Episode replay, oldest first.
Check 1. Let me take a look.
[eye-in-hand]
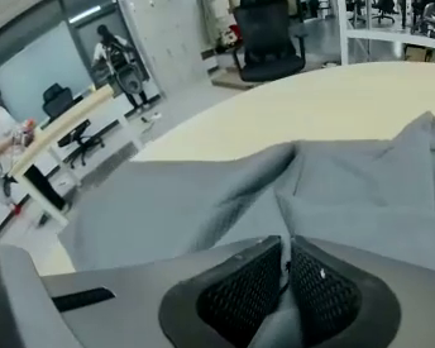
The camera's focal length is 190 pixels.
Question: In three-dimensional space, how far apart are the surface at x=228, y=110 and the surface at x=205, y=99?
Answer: around 252 cm

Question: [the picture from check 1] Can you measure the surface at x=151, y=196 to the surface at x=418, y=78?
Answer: around 46 cm

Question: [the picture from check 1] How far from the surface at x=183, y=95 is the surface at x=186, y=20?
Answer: around 136 cm

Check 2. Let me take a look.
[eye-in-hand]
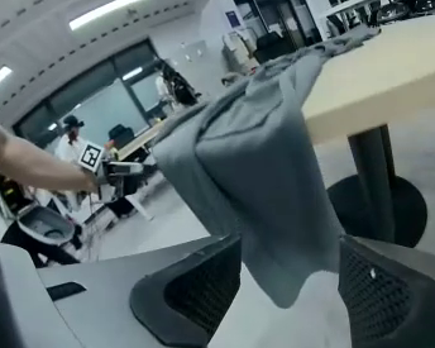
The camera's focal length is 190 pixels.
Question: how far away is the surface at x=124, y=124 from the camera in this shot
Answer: around 417 cm

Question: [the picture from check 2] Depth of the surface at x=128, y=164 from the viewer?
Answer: around 54 cm

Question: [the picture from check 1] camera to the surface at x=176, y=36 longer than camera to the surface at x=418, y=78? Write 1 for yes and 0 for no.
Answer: 1

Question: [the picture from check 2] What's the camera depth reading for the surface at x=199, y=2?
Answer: around 345 cm

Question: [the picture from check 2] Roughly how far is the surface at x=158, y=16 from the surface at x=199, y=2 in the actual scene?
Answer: around 95 cm

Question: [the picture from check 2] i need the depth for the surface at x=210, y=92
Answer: around 396 cm

